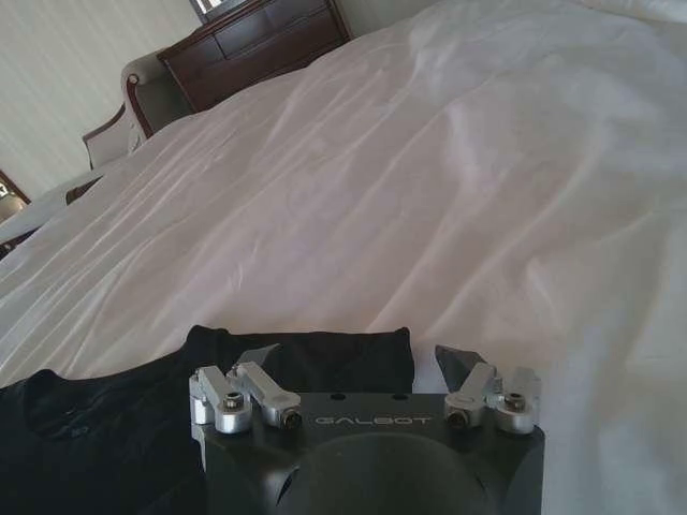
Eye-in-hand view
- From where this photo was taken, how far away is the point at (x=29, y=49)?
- 3.09 metres
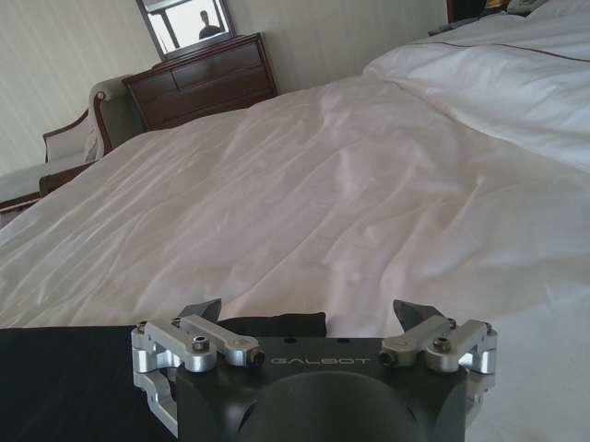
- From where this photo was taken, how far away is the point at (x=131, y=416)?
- 0.31 metres
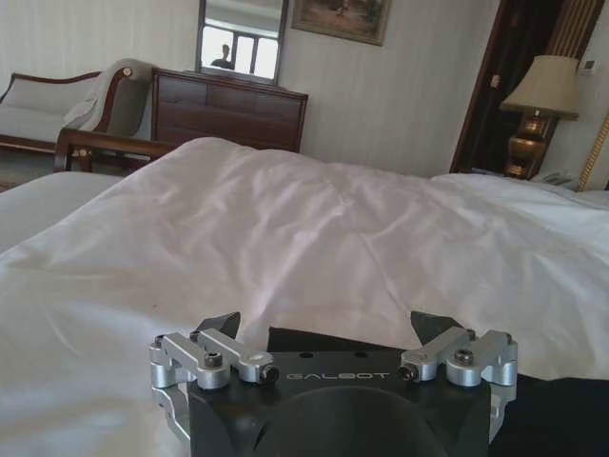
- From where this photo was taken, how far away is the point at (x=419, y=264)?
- 0.62 metres
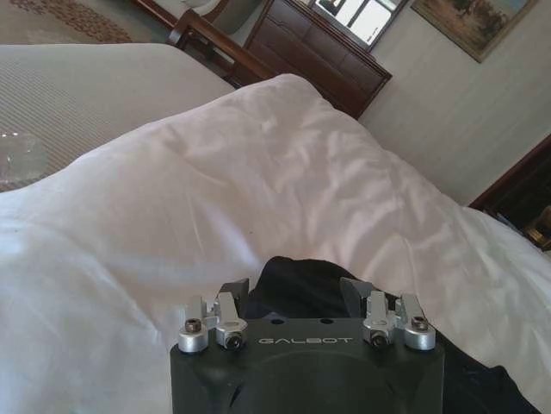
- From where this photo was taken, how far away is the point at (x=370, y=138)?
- 1.35 metres
